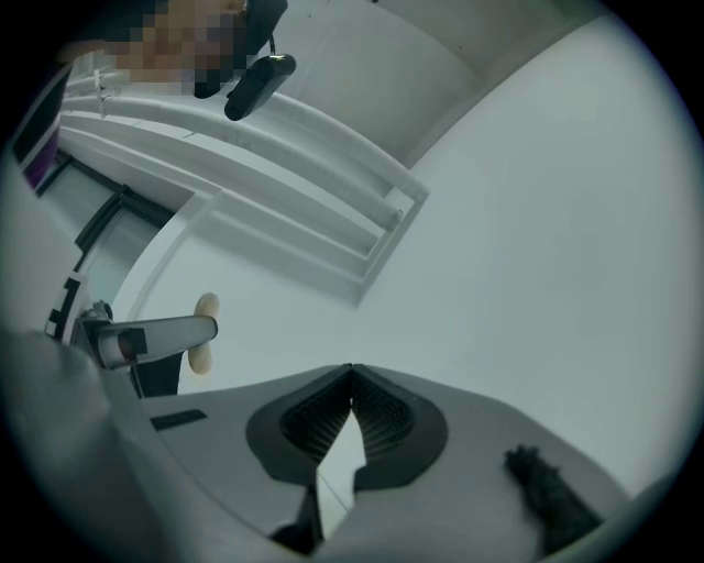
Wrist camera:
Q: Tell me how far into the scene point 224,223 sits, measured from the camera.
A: 68.1 cm.
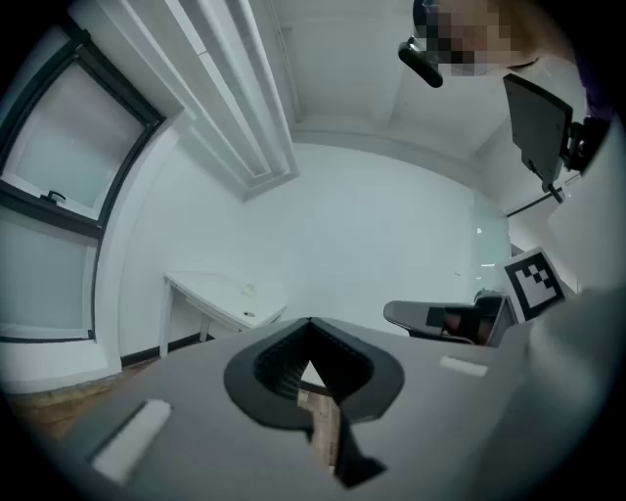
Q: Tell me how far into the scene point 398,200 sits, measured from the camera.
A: 131.6 cm.
